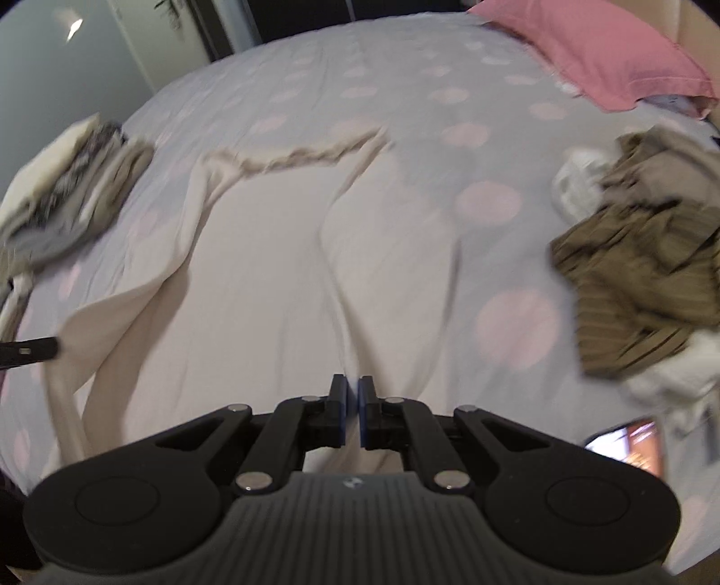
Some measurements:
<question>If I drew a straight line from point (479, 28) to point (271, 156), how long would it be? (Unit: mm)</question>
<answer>Estimated: 961 millimetres.</answer>
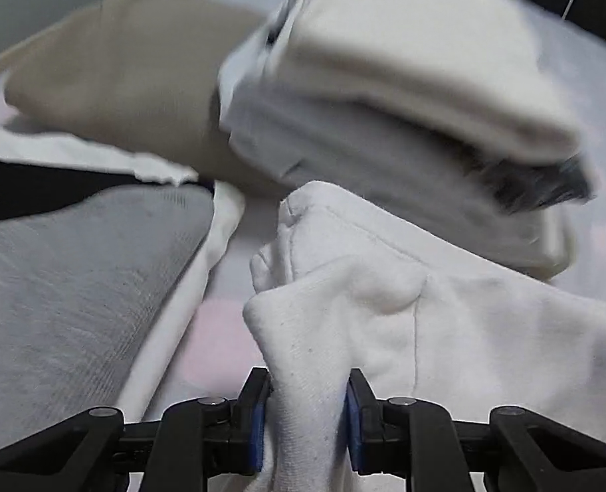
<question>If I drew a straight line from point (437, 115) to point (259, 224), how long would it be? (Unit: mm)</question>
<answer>Estimated: 172 millimetres.</answer>
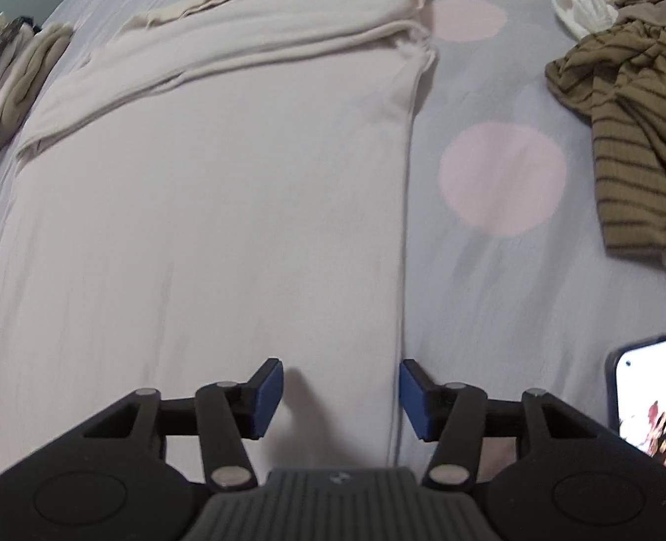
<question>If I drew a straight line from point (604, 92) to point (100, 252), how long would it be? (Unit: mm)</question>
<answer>Estimated: 350 millimetres.</answer>
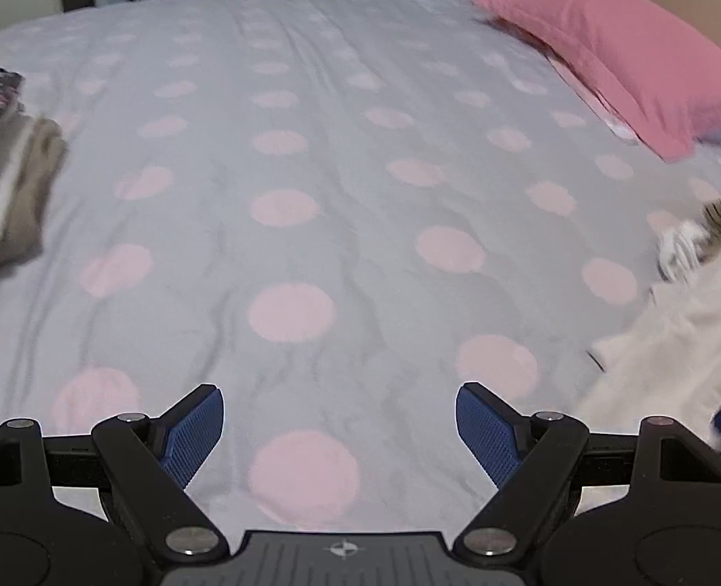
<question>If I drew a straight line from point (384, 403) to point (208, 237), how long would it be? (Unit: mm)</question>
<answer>Estimated: 252 millimetres.</answer>
